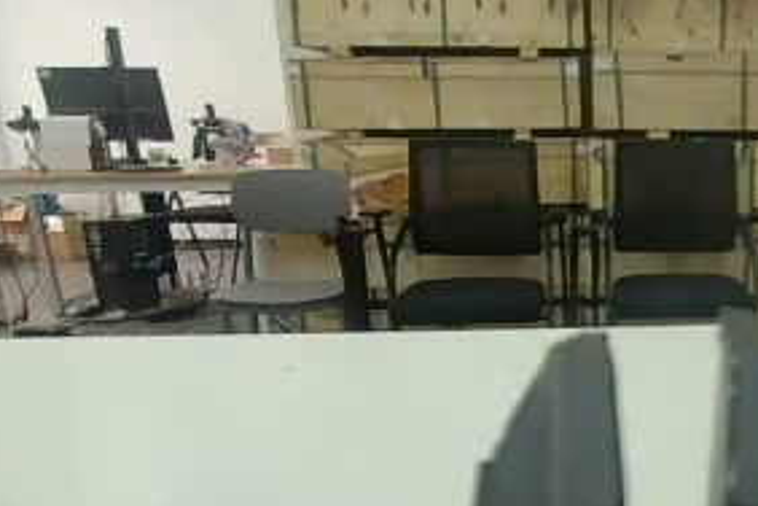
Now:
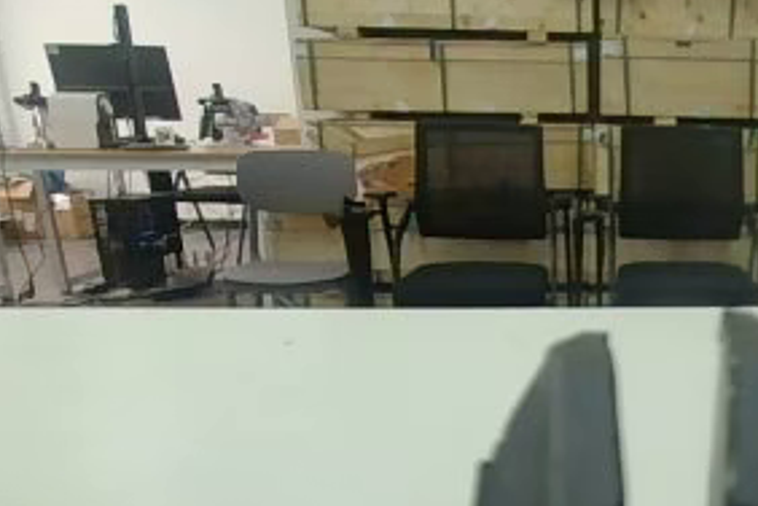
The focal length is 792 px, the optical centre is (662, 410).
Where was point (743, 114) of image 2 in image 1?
[735, 126]
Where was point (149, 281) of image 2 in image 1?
[143, 302]
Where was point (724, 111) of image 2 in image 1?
[716, 124]
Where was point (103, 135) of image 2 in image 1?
[96, 158]
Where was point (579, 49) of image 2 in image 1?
[571, 65]
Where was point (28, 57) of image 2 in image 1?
[19, 81]
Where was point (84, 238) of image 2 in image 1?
[78, 260]
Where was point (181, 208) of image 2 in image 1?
[174, 229]
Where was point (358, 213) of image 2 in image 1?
[353, 232]
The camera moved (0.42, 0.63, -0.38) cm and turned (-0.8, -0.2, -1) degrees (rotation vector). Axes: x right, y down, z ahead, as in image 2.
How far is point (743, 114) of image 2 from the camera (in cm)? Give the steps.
Match in image 1: (735, 126)
Lens distortion: small
With the camera's turn undone = (735, 126) rotated by (0.8, 0.2, 1) degrees = (743, 115)
Shift in y = 115 - 114 = 1 px, too small to triangulate
Depth by eye ≈ 296.7 cm
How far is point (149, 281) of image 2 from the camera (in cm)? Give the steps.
Match in image 1: (143, 302)
Lens distortion: small
With the camera's turn undone = (143, 302) rotated by (0.8, 0.2, 1) degrees = (148, 282)
Shift in x = 148 - 149 = -1 px, too small to triangulate
Depth by eye ≈ 334.9 cm
